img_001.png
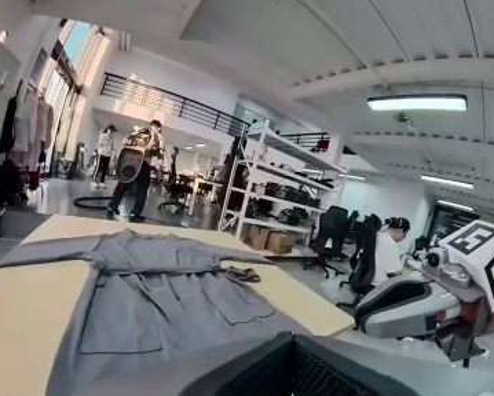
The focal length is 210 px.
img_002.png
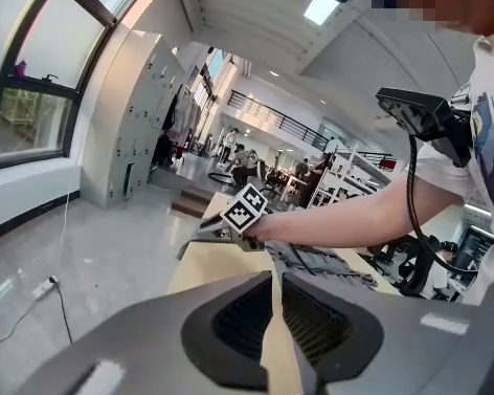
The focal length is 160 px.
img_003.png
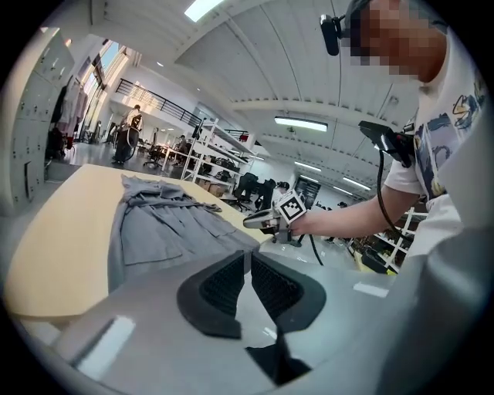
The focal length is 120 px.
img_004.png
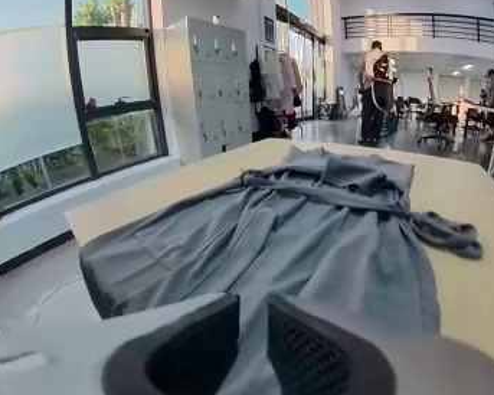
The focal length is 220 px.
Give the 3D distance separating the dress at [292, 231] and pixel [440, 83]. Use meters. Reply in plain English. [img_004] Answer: In the real scene, the dress at [292, 231] and pixel [440, 83] are separated by 8.31 m, point to point.
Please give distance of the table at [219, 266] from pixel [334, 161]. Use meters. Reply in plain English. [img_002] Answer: The real-world distance between the table at [219, 266] and pixel [334, 161] is approximately 3.07 m.
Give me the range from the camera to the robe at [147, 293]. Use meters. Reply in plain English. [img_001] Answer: Judging by eye, the robe at [147, 293] is 0.45 m from the camera.
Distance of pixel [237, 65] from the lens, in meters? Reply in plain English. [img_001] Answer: Judging by eye, pixel [237, 65] is 2.83 m from the camera.
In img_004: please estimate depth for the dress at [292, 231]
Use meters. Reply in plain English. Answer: Relative to the camera, the dress at [292, 231] sits at a depth of 0.34 m.
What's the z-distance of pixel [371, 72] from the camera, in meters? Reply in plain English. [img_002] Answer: Relative to the camera, pixel [371, 72] sits at a depth of 1.41 m.
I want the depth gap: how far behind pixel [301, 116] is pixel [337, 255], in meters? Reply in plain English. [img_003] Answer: The offset in depth of pixel [337, 255] relative to pixel [301, 116] is 0.47 m.
